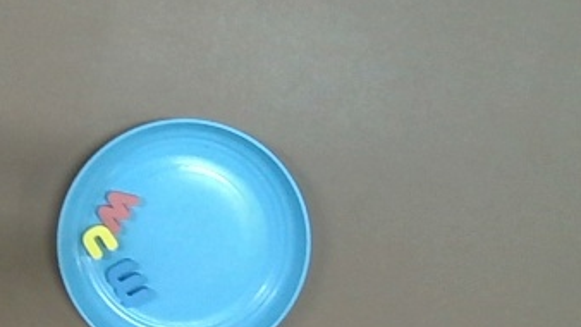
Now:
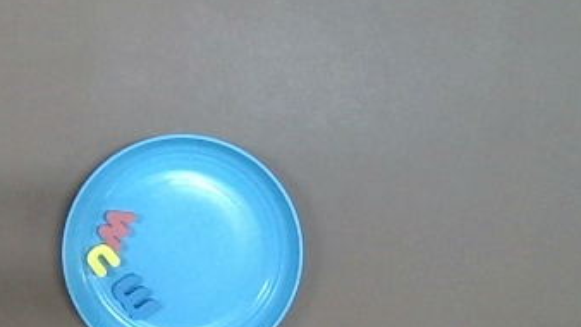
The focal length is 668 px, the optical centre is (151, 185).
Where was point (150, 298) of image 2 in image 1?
[144, 286]
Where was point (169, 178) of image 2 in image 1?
[178, 163]
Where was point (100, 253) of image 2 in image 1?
[97, 235]
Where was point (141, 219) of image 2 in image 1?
[144, 203]
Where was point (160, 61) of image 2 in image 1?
[182, 38]
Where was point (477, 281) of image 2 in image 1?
[482, 302]
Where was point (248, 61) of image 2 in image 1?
[275, 48]
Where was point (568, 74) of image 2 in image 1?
out of view
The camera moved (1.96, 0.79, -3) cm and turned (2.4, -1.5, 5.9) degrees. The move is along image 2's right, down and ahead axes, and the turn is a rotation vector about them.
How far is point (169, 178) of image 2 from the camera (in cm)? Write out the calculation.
Match in image 1: (178, 163)
Lens distortion: small
Corrected for the turn = (178, 163) rotated by (-2.4, 1.5, -5.9) degrees = (195, 187)
Disparity in x = 195 - 169 = 26 px
Pixels from centre = 195 - 151 = 44 px
Depth = (focal length × move right - pixels from centre × move ahead) / disparity = (668 × 1.96 - 44 × (-3)) / 26 = (1309.28 - (-132)) / 26 = 1441.28 / 26 = 55.4 cm
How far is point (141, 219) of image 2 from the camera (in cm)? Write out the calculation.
Match in image 1: (144, 203)
Lens distortion: small
Corrected for the turn = (144, 203) rotated by (-2.4, 1.5, -5.9) degrees = (165, 231)
Disparity in x = 165 - 141 = 24 px
Pixels from centre = 165 - 151 = 14 px
Depth = (focal length × move right - pixels from centre × move ahead) / disparity = (668 × 1.96 - 14 × (-3)) / 24 = (1309.28 - (-42)) / 24 = 1351.28 / 24 = 56.3 cm
